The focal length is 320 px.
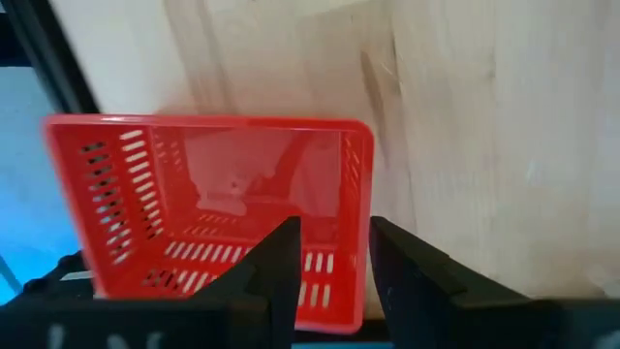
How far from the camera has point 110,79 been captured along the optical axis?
21.0 centimetres

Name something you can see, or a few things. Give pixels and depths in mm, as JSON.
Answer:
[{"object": "red basket", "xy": [194, 204], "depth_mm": 229}]

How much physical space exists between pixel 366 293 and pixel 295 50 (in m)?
0.18

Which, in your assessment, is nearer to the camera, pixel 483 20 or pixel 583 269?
pixel 483 20

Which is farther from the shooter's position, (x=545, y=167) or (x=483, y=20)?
(x=545, y=167)

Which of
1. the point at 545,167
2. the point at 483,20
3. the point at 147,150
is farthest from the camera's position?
the point at 147,150

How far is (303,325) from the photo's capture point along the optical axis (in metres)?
0.19

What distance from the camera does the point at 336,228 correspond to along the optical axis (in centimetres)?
22.0

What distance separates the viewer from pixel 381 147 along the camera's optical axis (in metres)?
0.20

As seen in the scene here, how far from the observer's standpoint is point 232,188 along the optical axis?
221 mm

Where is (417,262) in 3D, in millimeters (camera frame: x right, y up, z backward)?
(25, -20, -73)

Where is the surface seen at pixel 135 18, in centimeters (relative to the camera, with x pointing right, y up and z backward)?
(-10.7, 9.5, -19.0)

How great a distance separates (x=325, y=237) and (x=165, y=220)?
0.389ft

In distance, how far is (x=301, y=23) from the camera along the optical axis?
0.17 m

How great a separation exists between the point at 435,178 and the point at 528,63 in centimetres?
7.8

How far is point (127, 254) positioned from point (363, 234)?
0.15m

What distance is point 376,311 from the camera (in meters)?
0.25

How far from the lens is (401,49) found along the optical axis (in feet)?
0.56
